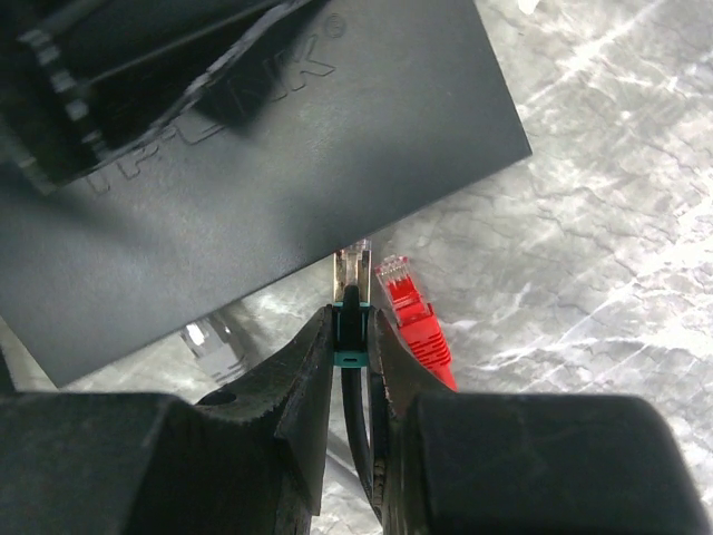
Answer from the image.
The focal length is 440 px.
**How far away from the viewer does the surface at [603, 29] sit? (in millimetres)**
140mm.

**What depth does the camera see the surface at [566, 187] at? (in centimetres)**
Maybe 15.1cm.

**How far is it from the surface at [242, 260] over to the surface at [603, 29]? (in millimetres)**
Around 136mm, point to point.

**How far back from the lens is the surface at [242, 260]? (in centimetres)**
Roughly 13.4cm from the viewpoint.

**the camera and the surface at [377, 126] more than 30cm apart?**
no

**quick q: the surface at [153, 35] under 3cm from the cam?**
no

